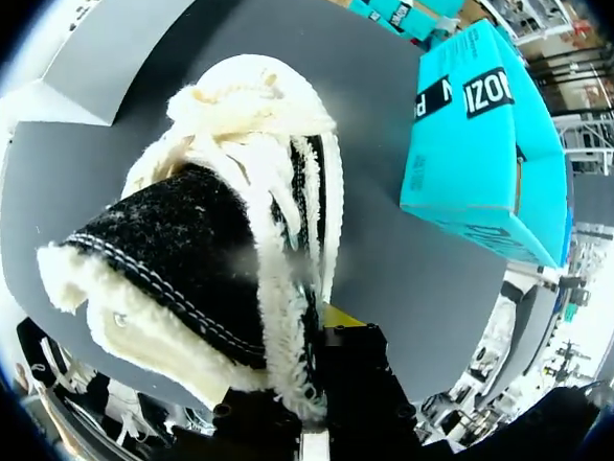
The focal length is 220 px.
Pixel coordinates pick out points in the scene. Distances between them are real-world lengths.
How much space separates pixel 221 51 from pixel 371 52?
0.209 metres

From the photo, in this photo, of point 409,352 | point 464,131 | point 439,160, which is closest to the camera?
point 464,131

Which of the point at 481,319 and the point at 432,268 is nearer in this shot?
the point at 432,268

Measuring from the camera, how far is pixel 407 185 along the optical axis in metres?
0.251

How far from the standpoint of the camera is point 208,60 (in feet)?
0.612

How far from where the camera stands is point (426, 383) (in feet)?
1.105

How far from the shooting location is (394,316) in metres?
0.283

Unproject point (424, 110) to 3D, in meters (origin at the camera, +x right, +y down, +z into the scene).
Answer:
(0.156, -0.163, 0.235)

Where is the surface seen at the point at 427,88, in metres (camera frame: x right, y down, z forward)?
(0.168, -0.202, 0.230)

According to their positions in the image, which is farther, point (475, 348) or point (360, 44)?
point (475, 348)

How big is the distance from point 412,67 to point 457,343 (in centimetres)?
53.8

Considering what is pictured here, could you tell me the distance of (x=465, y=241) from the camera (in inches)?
12.15

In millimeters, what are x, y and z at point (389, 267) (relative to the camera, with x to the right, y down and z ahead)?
(107, 48, 270)

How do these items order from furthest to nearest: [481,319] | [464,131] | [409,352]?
[481,319], [409,352], [464,131]

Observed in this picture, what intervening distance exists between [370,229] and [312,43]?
259mm

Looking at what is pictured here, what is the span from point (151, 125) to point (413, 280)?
393 mm

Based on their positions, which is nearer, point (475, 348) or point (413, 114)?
point (413, 114)

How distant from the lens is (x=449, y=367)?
0.353 metres

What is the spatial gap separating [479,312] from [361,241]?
14.68 inches

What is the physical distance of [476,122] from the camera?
14.9 cm

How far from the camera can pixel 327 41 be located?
21.7 cm

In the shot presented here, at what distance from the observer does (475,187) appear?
0.492 feet

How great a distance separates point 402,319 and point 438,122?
10.80 inches
